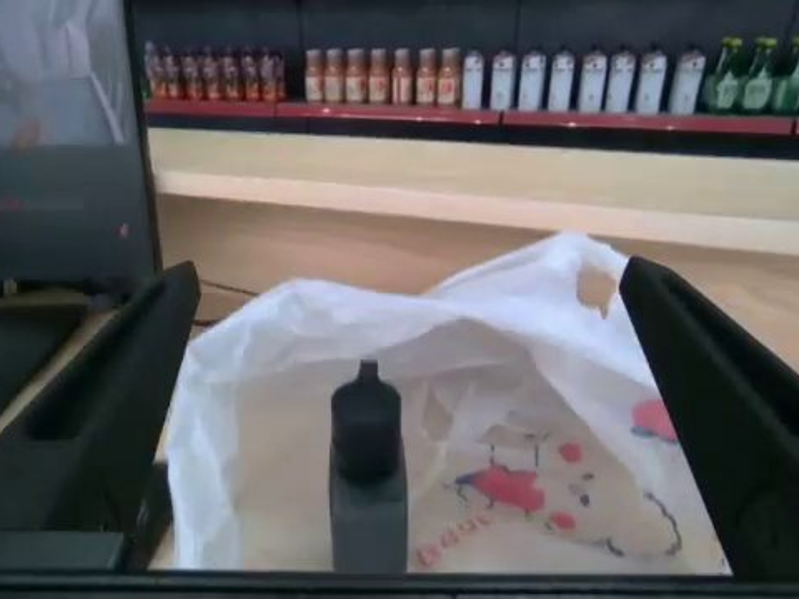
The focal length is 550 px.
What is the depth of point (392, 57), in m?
1.75
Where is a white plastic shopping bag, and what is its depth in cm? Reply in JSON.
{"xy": [555, 491], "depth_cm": 36.1}
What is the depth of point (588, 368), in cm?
29.9
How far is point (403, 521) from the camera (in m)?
0.24
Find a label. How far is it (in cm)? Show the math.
Location: (593, 77)
Edges: (589, 111), (596, 55)
Size in the image = √((596 - 589)² + (111 - 55)²) = 56 px
Real size ≈ 14.6 cm
Distance = focal length · real size / size in the image = 550 · 14.6 / 56 = 143.4 cm
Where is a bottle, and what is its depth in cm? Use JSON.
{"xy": [563, 64], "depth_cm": 149.9}
